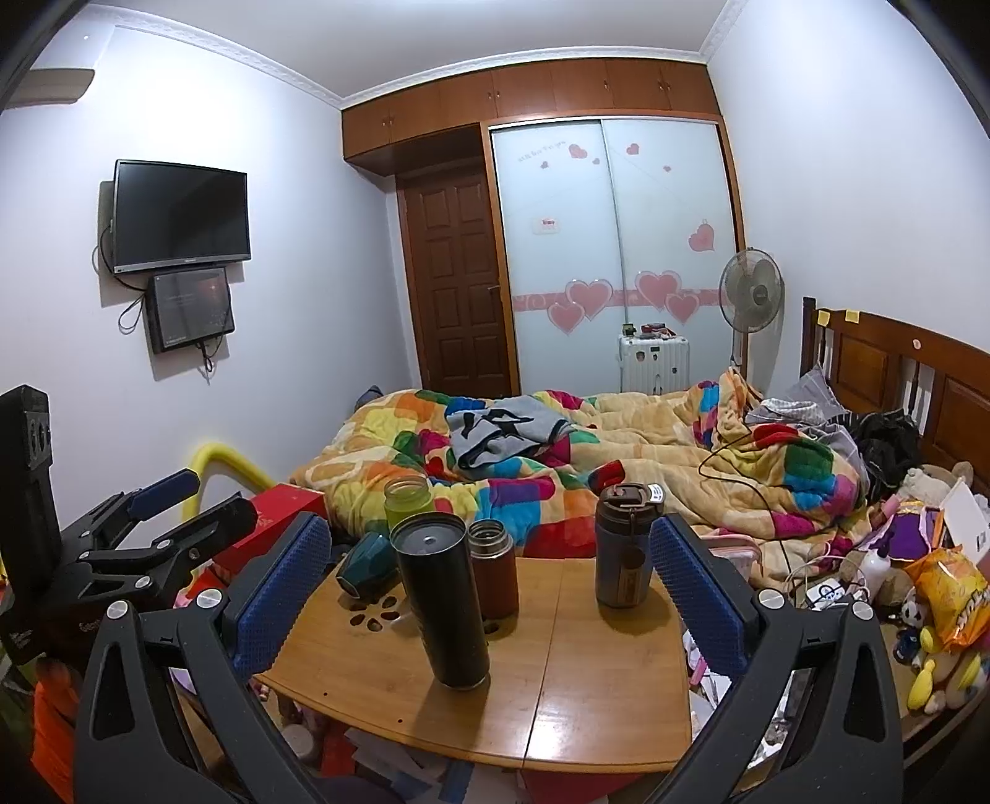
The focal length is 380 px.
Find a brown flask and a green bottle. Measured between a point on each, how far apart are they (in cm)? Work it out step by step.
Brown flask: at (494, 569), depth ≈ 41.4 cm
Green bottle: at (407, 498), depth ≈ 42.4 cm
Difference across the image ≈ 12.9 cm
Depth difference = 42.4 - 41.4 = 1.0 cm
Distance = sqrt(difference across the image^2 + depth difference^2) = sqrt(12.9^2 + 1.0^2) = 12.9 cm
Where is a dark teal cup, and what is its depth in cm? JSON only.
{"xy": [365, 566], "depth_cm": 48.5}
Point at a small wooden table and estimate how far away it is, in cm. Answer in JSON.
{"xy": [607, 681], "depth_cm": 32.1}
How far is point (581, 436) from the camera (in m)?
1.010
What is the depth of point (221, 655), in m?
0.054
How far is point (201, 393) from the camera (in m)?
1.229
